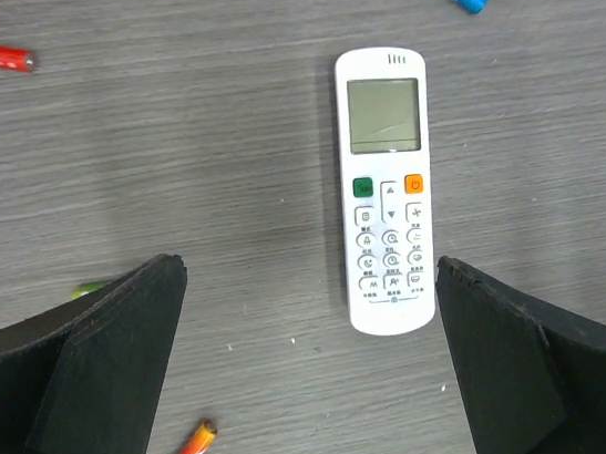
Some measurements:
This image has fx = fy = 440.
**To pick up the slim white rectangular remote control, how wide is it across? [inches] Number only.**
1.8

**Need the slim white rectangular remote control's length. [inches] Number only.**
5.7

**How far does the orange-red battery lie from the point of view of this shot? [inches] Number only.**
9.1

